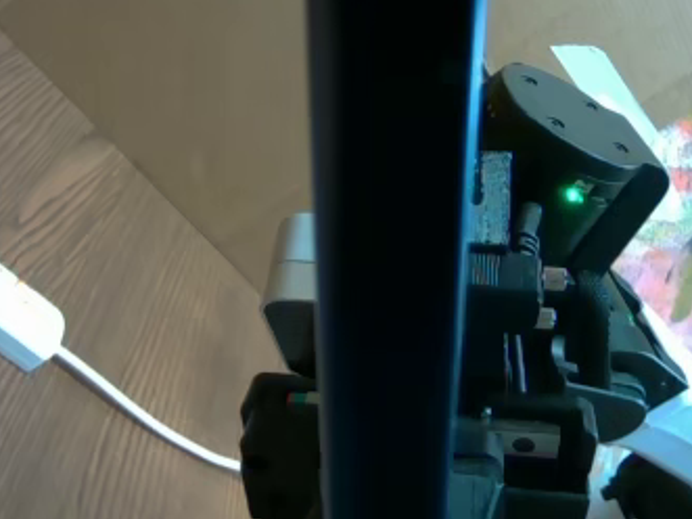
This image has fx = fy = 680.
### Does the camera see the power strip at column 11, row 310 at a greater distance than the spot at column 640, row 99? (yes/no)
no

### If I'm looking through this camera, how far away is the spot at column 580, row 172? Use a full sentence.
The distance from the camera to the spot at column 580, row 172 comes out to 8.5 in.

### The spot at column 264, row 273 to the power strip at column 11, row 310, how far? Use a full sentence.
Taking depth into account, the spot at column 264, row 273 and the power strip at column 11, row 310 are 18.0 in apart.

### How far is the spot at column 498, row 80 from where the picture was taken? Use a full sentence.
In camera coordinates, the spot at column 498, row 80 has a depth of 8.9 in.

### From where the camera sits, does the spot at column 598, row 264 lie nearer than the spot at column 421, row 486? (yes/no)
no

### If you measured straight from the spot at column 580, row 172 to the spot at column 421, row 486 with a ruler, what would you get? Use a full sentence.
Going straight from the spot at column 580, row 172 to the spot at column 421, row 486 covers 7.1 in.

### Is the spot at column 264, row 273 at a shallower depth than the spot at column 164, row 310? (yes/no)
no

